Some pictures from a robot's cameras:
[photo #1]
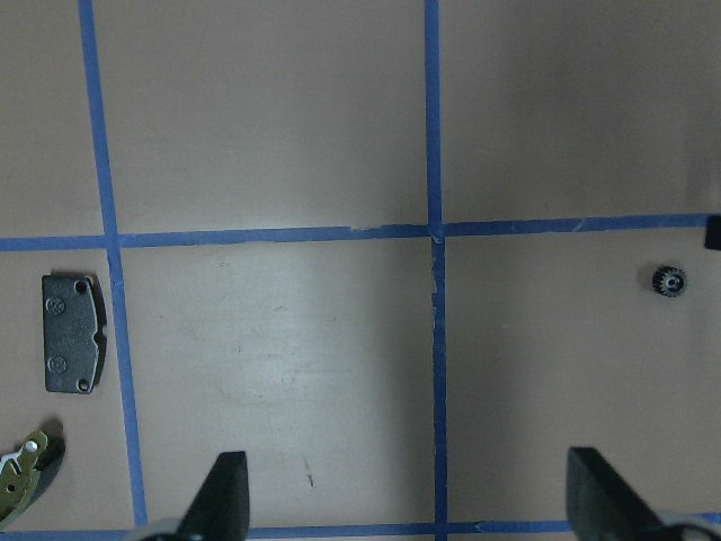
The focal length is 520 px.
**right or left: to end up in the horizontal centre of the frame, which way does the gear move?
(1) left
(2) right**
1

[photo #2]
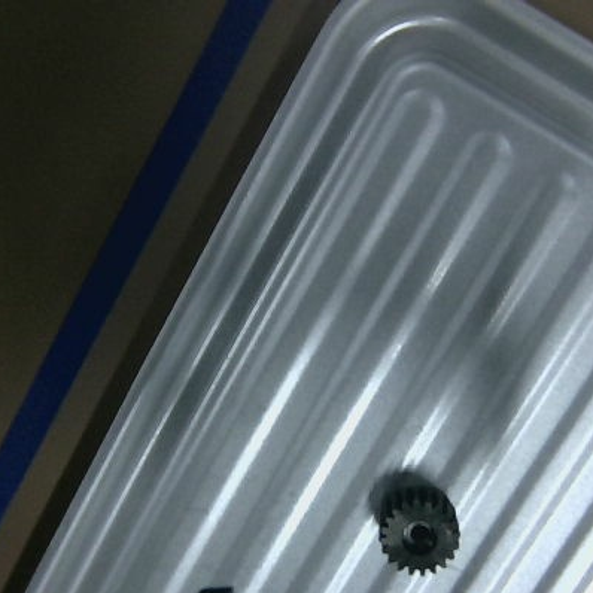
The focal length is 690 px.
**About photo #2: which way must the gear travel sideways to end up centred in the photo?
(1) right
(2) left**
2

